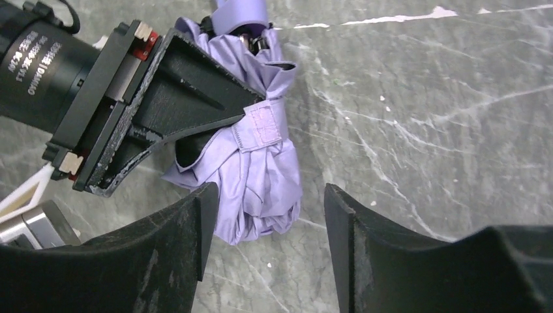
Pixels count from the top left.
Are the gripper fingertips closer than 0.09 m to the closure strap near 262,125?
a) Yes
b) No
a)
